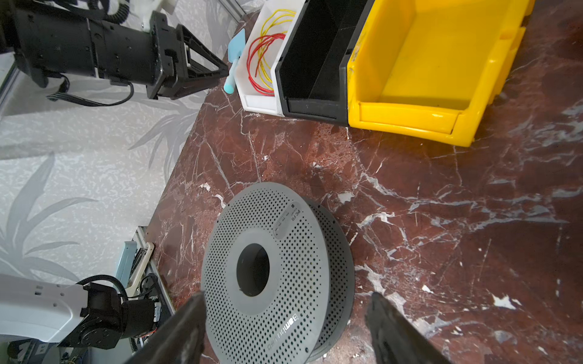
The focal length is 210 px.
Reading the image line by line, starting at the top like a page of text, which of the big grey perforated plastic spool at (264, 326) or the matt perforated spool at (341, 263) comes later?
The big grey perforated plastic spool

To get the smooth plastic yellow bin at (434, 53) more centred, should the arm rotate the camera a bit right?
Yes

